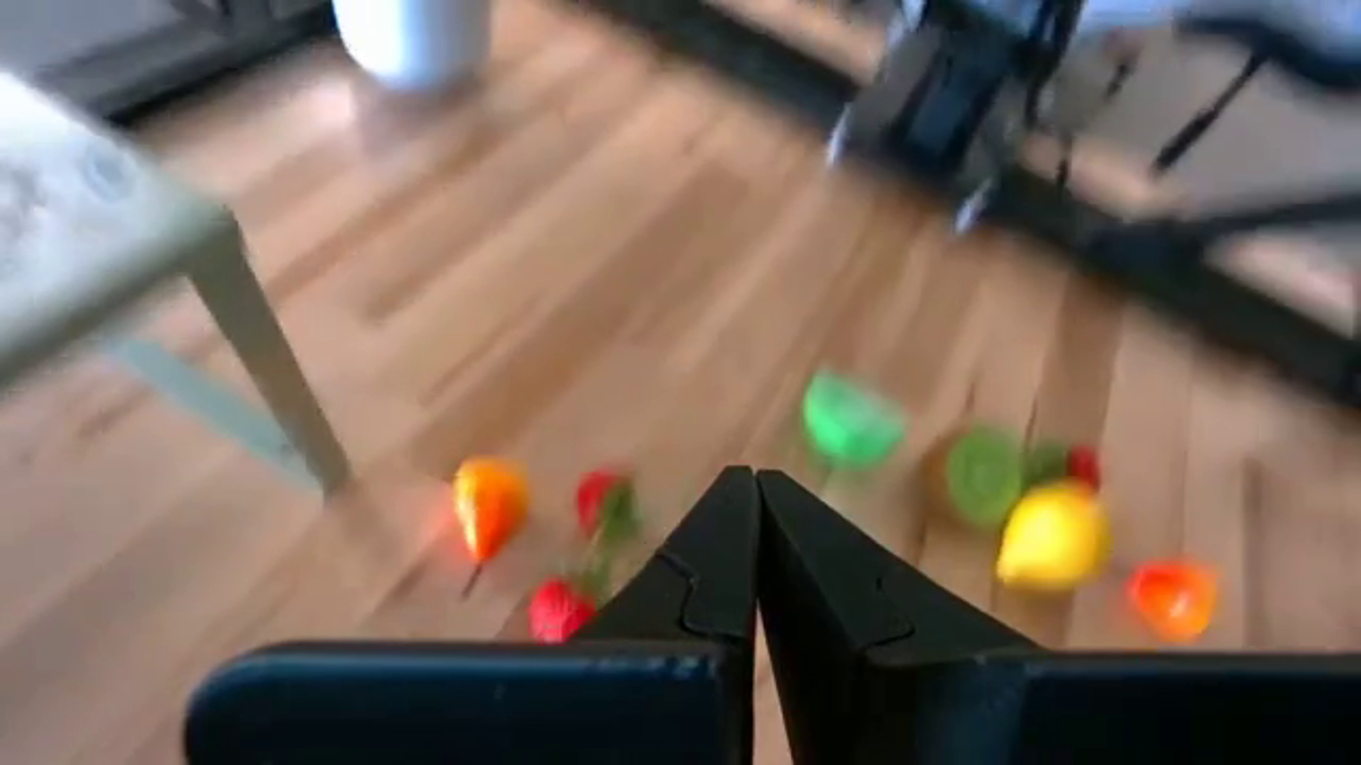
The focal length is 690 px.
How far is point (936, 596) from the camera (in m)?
0.07
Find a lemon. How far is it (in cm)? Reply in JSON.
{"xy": [1055, 538], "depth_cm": 30.9}
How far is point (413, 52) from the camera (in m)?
0.41
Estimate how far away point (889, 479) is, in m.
0.35
